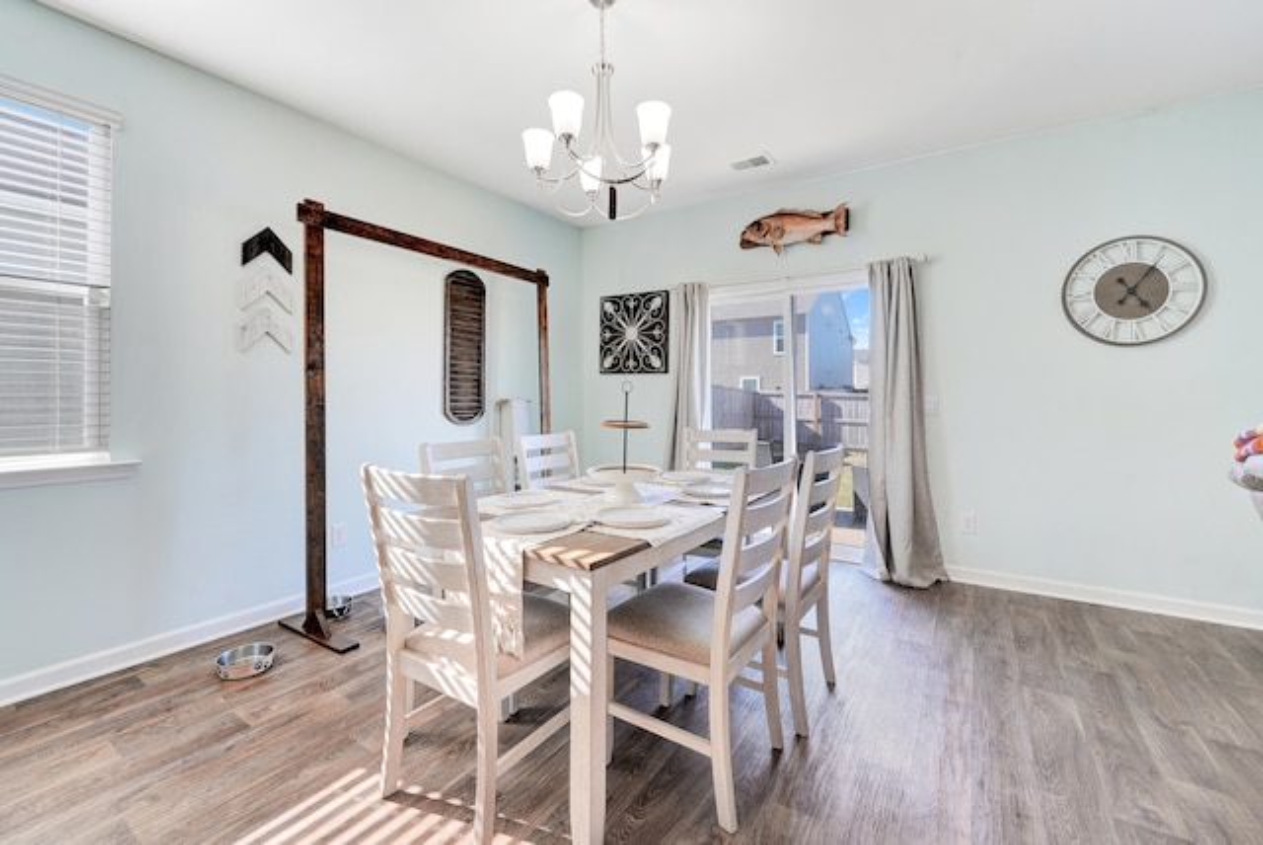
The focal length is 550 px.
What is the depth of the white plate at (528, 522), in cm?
170.2
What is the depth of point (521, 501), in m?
2.113
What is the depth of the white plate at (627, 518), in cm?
177.6
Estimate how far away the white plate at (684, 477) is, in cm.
260.2
